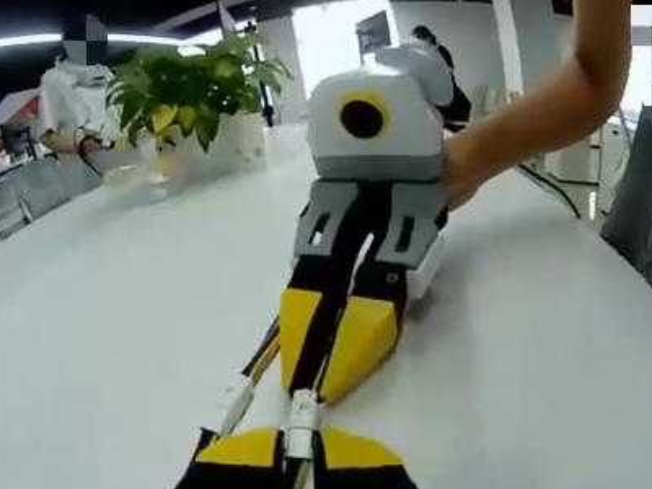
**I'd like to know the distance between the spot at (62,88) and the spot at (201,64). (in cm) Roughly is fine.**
~97 centimetres

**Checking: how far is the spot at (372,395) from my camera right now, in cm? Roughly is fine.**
~14 centimetres

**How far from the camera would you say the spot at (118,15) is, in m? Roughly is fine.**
~3.58 metres

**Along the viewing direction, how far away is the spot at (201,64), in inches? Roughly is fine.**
~22 inches

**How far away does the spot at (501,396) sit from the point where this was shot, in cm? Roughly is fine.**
~13 centimetres

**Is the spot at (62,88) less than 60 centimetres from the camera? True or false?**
False

